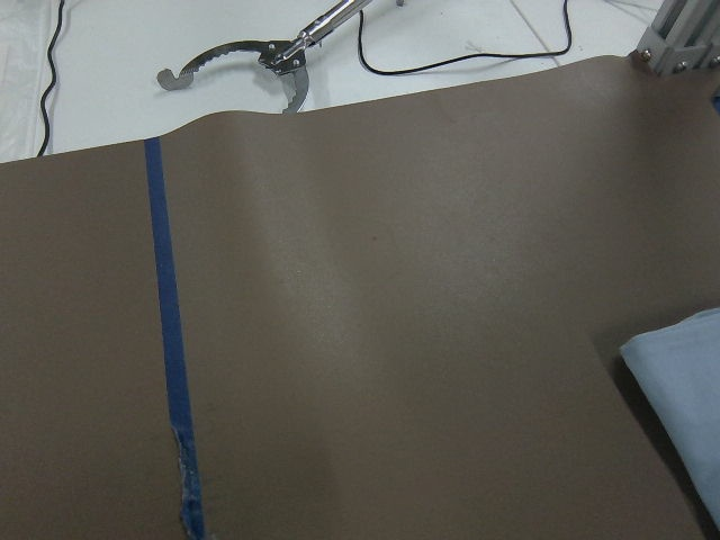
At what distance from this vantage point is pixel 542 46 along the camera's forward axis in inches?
23.06

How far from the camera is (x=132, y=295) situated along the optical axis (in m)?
0.286

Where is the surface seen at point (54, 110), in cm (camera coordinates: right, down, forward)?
(-29.7, -15.8, 50.6)

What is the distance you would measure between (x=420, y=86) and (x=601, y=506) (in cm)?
43.4

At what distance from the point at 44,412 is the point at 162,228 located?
11.5cm

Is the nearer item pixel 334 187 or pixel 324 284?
pixel 324 284

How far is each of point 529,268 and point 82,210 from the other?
267mm

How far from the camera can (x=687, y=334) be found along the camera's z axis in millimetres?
276

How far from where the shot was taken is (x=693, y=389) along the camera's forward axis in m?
0.262

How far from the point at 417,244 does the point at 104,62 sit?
43.4 centimetres

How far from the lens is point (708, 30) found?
0.367 m

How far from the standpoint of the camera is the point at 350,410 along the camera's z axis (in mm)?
256

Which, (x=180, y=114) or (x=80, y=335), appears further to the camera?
(x=180, y=114)

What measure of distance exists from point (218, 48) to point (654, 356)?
0.485 meters

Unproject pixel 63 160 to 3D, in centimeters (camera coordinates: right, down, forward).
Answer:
(-19.0, -7.2, 33.5)

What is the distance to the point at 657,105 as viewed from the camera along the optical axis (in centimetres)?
37.9

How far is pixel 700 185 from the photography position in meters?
0.340

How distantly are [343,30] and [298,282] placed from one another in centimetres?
40.5

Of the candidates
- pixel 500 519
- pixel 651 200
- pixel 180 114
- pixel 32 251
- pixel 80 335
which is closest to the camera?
pixel 500 519

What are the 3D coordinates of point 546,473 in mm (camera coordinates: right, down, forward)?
(86, 93, 243)

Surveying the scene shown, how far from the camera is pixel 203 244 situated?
0.304 m

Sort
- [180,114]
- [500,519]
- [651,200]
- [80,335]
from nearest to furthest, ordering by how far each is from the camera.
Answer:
[500,519] < [80,335] < [651,200] < [180,114]

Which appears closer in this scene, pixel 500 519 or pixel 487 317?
pixel 500 519
